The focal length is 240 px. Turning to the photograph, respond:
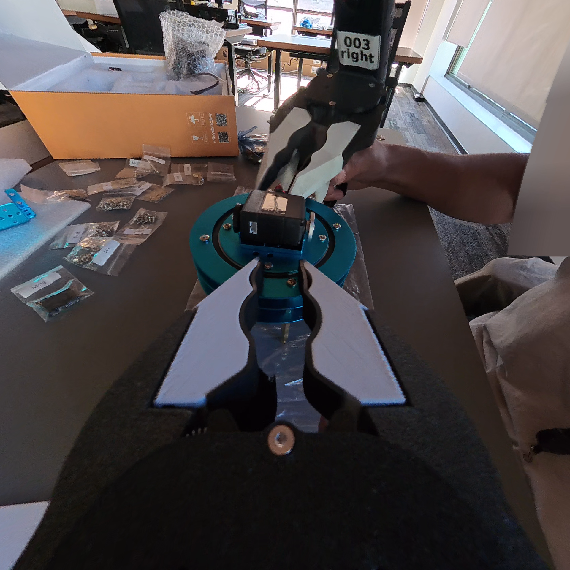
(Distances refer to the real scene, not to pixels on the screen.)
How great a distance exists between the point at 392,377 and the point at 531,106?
299.5cm

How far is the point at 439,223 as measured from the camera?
5.645ft

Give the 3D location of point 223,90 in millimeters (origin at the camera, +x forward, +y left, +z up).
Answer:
(460, 117, 375)

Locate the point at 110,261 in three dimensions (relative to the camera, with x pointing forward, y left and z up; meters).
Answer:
(0.245, 0.179, 0.024)

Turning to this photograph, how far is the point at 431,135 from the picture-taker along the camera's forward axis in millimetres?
3030

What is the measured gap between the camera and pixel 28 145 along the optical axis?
1.296ft

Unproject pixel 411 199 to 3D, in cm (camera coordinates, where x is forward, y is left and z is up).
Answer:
(37.7, -20.0, 13.6)

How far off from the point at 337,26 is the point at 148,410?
295 mm

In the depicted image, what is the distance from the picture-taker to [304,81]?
3.853m

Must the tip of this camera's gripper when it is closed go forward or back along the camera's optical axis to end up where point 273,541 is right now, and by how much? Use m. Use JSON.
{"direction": "back", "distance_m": 0.114}

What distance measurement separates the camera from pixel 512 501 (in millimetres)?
146

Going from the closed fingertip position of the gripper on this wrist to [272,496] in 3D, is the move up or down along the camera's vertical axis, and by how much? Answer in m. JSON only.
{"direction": "down", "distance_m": 0.053}

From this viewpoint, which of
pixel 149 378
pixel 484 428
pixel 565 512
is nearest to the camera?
pixel 149 378

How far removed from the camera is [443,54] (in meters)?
3.896

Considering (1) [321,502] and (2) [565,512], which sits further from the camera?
(2) [565,512]

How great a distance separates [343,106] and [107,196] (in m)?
0.308

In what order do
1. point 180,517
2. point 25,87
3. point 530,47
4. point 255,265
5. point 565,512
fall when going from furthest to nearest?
point 530,47, point 25,87, point 565,512, point 255,265, point 180,517

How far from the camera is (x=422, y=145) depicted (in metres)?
2.748

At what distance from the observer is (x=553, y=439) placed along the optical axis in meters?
0.229

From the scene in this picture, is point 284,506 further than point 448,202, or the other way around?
point 448,202

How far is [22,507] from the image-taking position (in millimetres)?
128

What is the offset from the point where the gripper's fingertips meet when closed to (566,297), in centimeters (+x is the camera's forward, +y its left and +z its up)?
(10.4, -30.3, -2.8)

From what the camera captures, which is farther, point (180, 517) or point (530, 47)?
point (530, 47)

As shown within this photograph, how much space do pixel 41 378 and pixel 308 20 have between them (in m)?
4.340

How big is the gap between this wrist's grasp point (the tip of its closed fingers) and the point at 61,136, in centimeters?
43.7

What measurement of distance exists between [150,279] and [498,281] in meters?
0.537

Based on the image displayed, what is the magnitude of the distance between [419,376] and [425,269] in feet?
0.801
